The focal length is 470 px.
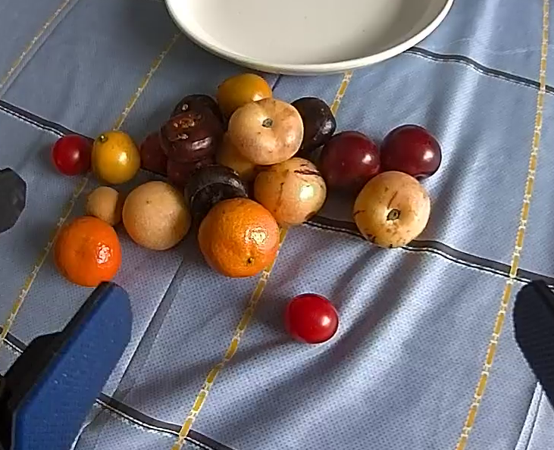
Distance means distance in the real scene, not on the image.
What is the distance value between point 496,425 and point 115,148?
0.303 metres

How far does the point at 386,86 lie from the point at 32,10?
380 millimetres

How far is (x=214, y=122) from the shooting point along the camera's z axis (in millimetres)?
293

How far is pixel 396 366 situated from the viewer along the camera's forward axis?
26.4cm

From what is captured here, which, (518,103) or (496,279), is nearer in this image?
(496,279)

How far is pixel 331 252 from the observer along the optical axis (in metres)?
0.295

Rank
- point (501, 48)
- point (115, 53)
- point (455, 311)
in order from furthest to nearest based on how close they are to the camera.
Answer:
point (115, 53) → point (501, 48) → point (455, 311)

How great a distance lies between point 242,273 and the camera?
0.892 ft

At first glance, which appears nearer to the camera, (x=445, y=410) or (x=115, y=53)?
(x=445, y=410)

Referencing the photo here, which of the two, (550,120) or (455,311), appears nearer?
(455,311)

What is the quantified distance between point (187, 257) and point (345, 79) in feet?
0.581

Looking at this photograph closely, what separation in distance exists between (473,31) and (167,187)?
0.926ft

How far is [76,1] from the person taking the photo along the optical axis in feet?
1.356

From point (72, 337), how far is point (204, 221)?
0.183 m

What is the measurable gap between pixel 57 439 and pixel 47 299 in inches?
9.85

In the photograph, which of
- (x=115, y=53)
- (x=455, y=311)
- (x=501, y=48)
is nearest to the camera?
(x=455, y=311)

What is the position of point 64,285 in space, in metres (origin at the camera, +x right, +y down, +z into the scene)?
(-0.149, 0.047, 0.303)

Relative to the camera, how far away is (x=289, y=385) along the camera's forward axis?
266 mm

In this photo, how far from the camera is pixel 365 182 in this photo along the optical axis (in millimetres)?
286

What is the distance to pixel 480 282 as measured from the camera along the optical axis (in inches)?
10.87

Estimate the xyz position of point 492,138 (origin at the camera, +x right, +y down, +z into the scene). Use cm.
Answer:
(15.9, -6.1, 31.2)

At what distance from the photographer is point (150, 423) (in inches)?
10.36

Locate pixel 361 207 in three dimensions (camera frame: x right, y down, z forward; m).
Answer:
(0.050, -0.010, 0.275)
